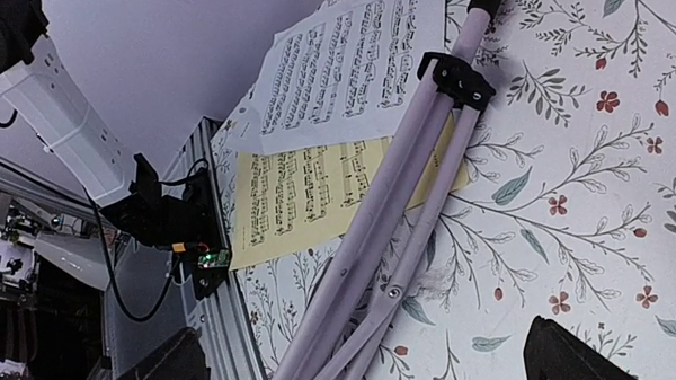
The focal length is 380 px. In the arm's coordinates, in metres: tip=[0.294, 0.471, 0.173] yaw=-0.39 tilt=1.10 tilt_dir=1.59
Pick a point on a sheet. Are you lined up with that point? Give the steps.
Sheet: at (336, 82)
Where the gripper would land, going straight down: (529, 336)
Gap right in the picture ≈ -0.157 m
Gap up in the picture ≈ 0.275 m
Picture right, in the arm's axes = (cos(yaw), sin(yaw)) = (cos(-0.39), sin(-0.39)) = (0.925, -0.380)
Picture up, in the arm's axes = (-sin(yaw), cos(yaw)) = (0.380, 0.925)
Move = gap right * picture right + gap up * picture up = -0.157 * (0.925, -0.380) + 0.275 * (0.380, 0.925) = (-0.041, 0.314) m
New position = tip + move = (0.294, 0.471) + (-0.041, 0.314) = (0.253, 0.785) m
Length of the move = sqrt((-0.041)^2 + 0.314^2) = 0.317 m
Lined up (within 0.02 m)? 0.317 >= 0.02, so no
